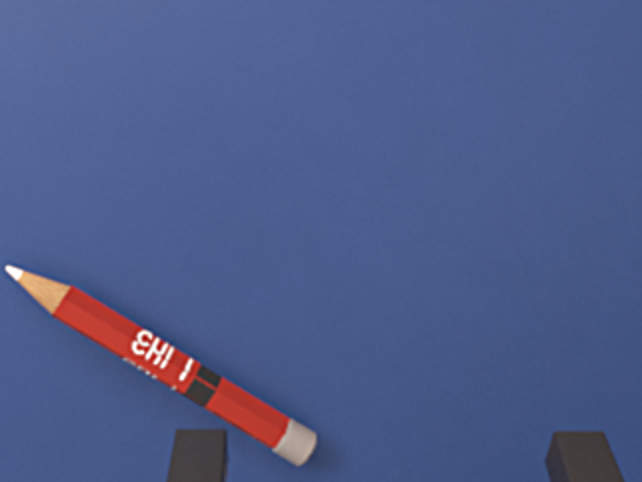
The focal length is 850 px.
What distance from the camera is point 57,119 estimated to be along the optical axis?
0.234 m

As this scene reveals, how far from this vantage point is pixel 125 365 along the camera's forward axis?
0.250 meters

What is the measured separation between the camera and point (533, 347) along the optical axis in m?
0.260

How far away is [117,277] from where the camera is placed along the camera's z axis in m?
0.244

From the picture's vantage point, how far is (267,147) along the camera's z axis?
240 millimetres

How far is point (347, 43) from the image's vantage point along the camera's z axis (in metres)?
0.236

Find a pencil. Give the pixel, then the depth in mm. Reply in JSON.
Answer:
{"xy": [171, 367], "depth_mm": 241}

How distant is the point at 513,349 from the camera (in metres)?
0.259

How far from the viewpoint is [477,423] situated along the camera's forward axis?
0.263m
